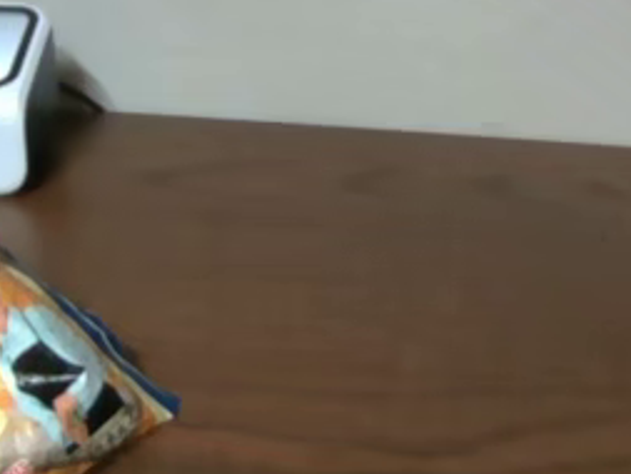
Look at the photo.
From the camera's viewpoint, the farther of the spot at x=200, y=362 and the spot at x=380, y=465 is the spot at x=200, y=362.
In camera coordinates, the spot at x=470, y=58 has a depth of 57.0cm.
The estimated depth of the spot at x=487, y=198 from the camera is 51.3cm.
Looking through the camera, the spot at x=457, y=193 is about 51.8cm away.
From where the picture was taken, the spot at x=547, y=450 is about 32.6cm away.
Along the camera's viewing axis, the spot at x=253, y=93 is 59.5cm out.
